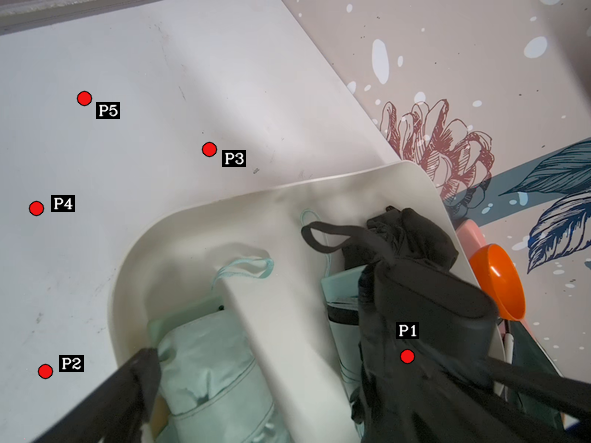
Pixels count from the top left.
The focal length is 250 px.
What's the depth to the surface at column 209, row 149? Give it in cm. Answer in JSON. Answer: {"estimate_cm": 24.9}
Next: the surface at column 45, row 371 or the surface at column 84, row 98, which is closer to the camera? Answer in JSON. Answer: {"estimate": "surface at column 45, row 371"}
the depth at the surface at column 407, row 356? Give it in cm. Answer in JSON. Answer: {"estimate_cm": 9.1}
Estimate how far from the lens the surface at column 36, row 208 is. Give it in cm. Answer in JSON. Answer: {"estimate_cm": 15.8}
